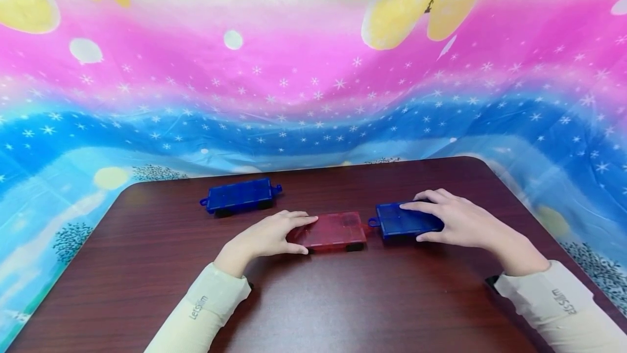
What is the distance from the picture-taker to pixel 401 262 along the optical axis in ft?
1.48

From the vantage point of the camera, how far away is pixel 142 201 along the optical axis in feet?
1.97

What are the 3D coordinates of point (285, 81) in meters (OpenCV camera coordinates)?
(-0.041, -0.177, 0.386)

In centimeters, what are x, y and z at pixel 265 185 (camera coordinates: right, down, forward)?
(-10.7, 2.4, 55.7)

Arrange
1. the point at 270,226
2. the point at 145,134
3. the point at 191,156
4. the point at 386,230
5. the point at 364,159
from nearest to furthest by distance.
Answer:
the point at 270,226 < the point at 386,230 < the point at 145,134 < the point at 191,156 < the point at 364,159

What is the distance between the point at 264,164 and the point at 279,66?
11.07 inches

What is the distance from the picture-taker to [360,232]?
1.489 ft

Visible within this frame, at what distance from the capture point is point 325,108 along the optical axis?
42.8 cm

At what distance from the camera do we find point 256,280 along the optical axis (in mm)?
441

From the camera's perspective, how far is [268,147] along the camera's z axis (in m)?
0.53

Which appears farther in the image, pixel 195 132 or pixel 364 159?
pixel 364 159

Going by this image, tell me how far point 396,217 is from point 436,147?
28.8 cm

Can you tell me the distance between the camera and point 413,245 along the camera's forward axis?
0.47 metres

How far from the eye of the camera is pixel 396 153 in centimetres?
62.2

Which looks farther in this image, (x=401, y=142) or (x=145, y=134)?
(x=401, y=142)

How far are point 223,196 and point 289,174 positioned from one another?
199mm

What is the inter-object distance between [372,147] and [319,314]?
0.42m

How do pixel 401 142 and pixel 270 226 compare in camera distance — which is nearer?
pixel 270 226

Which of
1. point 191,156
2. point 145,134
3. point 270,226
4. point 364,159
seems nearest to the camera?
point 270,226

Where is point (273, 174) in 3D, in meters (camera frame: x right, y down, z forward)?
(-0.104, -0.005, 0.661)

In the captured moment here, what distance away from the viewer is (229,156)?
573 millimetres

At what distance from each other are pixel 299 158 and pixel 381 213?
244mm

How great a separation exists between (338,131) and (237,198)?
282mm
